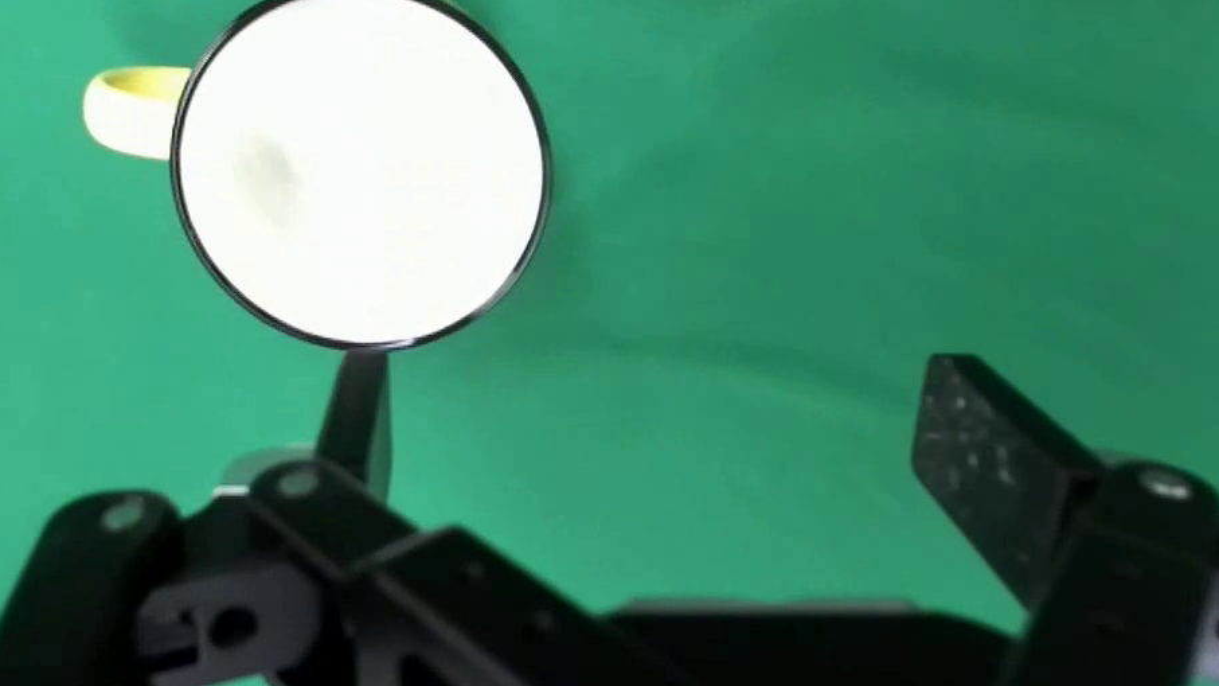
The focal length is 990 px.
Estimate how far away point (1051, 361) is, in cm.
36.9
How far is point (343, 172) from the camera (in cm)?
25.5
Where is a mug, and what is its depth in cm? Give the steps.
Location: (363, 166)
Edge pixels: (236, 21), (484, 311)
Size in pixels = sqrt((484 - 236)^2 + (311 - 21)^2) = 382 px
True size: about 9.7 cm
Distance from the camera = focal length * true size / size in pixels = 990 * 9.7 / 382 = 25.1 cm
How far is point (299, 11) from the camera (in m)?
0.239
